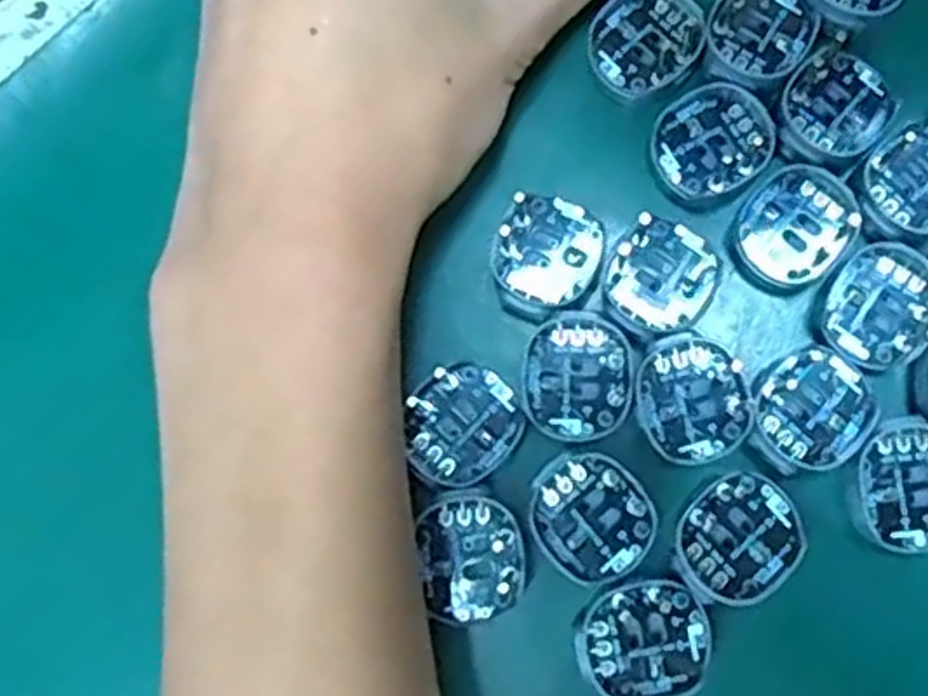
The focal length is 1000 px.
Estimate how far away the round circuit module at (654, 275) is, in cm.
22.7
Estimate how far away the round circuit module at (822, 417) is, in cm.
22.1
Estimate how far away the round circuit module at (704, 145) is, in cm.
23.3
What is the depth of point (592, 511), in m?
0.216
